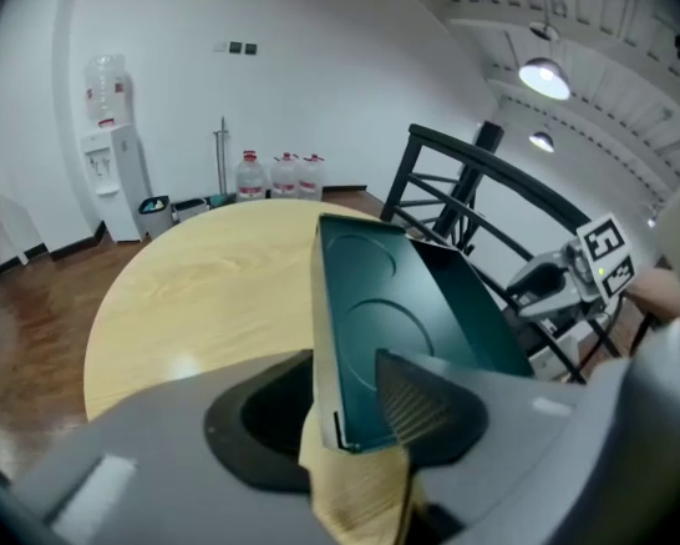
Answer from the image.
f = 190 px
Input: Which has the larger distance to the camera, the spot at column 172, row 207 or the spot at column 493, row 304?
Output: The spot at column 172, row 207.
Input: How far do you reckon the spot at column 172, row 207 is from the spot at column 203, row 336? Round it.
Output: Approx. 149 centimetres.
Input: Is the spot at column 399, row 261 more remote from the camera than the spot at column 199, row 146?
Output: No.
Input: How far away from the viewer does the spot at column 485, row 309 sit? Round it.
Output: Approx. 25 centimetres.
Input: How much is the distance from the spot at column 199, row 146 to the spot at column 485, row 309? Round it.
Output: Approx. 181 centimetres.
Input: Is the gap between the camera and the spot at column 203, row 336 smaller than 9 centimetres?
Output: No.
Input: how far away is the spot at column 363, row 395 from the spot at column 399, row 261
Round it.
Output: Approx. 15 centimetres.
